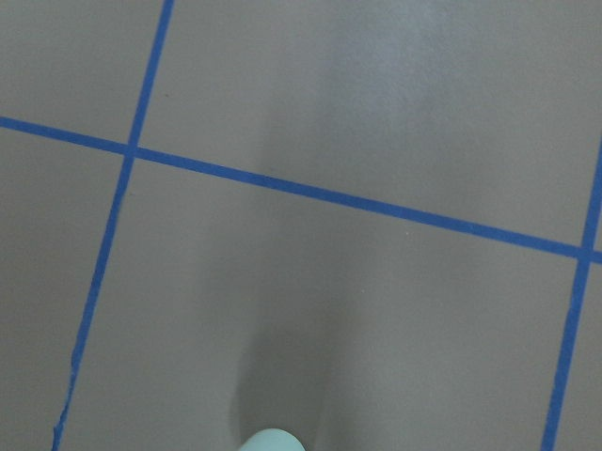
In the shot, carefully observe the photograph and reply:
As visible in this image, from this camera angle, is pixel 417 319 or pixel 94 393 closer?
pixel 417 319

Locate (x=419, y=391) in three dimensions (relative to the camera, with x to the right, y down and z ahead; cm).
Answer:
(9.8, 13.9, 35.9)

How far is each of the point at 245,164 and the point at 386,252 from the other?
146 mm

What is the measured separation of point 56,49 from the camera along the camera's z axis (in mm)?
415

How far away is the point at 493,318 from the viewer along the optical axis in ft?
1.174

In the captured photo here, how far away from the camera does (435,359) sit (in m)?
0.360

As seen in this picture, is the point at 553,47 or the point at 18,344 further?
the point at 18,344

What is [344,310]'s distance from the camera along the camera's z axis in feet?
1.215

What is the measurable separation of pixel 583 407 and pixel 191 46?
45.6 cm

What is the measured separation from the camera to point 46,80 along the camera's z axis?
41.4 cm

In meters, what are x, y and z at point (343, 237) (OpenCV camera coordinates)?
(0.037, 0.011, 0.375)

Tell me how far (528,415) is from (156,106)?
416 mm

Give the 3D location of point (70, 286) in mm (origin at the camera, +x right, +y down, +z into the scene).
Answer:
(-212, 57, 397)

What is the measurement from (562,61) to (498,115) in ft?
0.233

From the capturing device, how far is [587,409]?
0.345 m

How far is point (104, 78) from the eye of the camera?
0.408 metres

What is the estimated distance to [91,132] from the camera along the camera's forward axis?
40.6cm

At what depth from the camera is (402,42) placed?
382 millimetres

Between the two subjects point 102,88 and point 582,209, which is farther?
point 102,88

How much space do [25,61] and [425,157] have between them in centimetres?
38.9

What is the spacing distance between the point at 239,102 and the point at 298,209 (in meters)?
0.111
